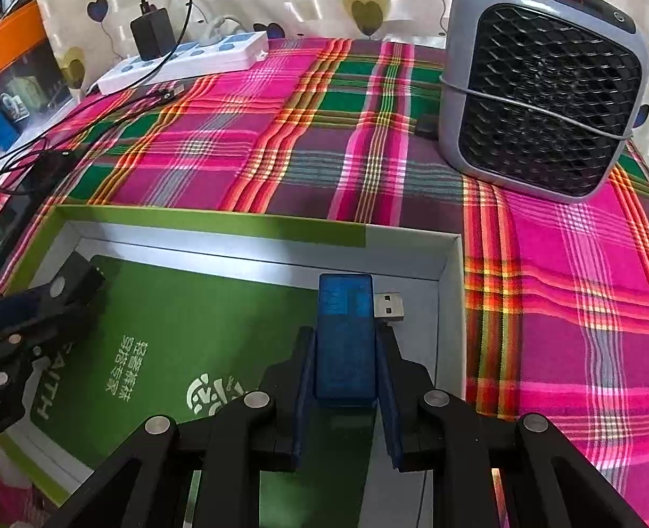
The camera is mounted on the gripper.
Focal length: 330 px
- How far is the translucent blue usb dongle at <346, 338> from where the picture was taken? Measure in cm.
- About 11.8 centimetres from the camera.
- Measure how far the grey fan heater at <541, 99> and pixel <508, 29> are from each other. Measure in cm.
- approx 3.9 centimetres
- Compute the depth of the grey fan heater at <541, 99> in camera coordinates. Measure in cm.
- The grey fan heater at <541, 99> sits about 12.1 centimetres away.
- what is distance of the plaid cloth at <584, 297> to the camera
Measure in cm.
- Depth: 13.5 centimetres.
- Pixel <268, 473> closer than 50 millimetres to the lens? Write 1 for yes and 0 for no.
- 0
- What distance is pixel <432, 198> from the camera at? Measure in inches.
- Pixel <432, 198> sits about 7.0 inches away.
